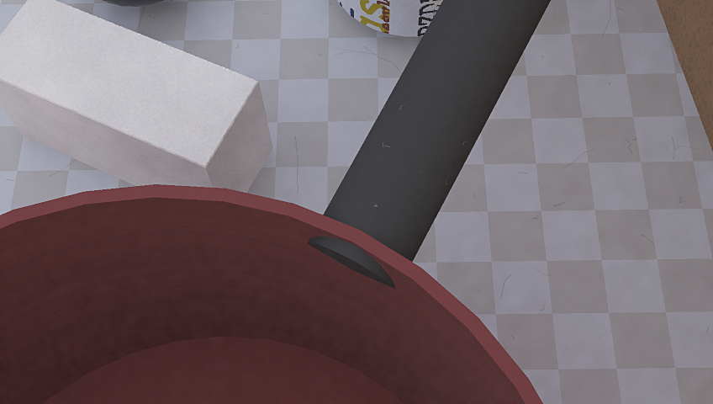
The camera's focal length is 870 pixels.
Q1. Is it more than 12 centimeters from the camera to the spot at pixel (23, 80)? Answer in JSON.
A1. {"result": true}

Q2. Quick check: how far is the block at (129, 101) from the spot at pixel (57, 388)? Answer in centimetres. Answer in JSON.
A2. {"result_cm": 8.6}

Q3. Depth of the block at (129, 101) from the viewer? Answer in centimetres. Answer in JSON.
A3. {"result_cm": 25.4}

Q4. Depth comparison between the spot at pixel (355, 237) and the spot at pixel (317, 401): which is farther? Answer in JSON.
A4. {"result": "spot at pixel (317, 401)"}

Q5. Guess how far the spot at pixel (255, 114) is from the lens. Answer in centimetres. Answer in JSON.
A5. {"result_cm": 26.5}

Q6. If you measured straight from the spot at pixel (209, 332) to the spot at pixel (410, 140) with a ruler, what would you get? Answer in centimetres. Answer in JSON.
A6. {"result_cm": 10.7}

